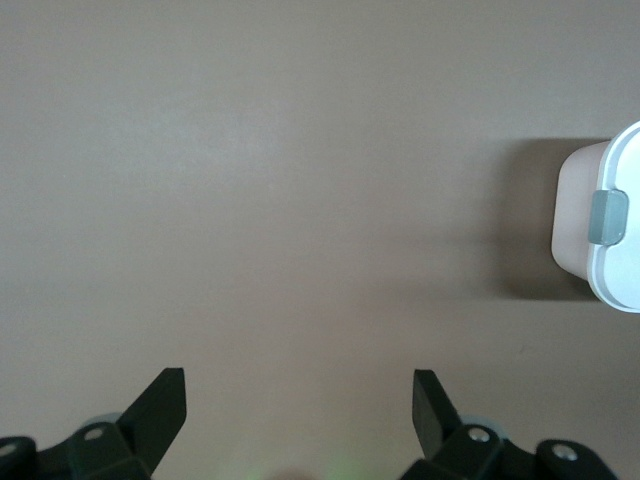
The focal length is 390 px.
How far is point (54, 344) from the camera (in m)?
0.657
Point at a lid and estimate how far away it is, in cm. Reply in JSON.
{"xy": [614, 227], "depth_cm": 45.6}
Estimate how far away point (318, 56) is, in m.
0.580
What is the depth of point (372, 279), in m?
0.633
